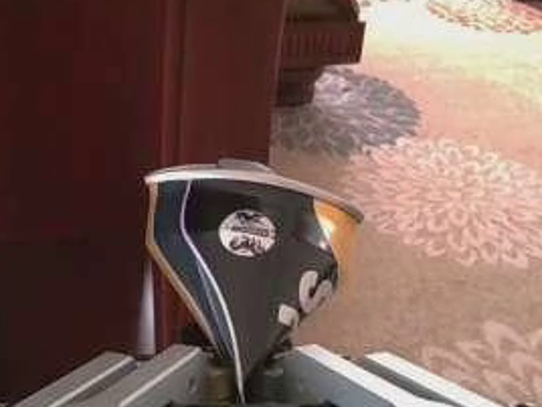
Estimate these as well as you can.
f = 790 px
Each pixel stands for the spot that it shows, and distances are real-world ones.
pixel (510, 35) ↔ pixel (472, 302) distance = 0.964 m.
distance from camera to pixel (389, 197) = 1.137 m.
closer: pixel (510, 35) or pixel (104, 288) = Pixel (104, 288).
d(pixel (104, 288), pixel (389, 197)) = 0.477 m.
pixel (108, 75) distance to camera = 0.806 m.
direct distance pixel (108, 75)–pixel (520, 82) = 0.970 m.
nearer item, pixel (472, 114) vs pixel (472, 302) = Pixel (472, 302).
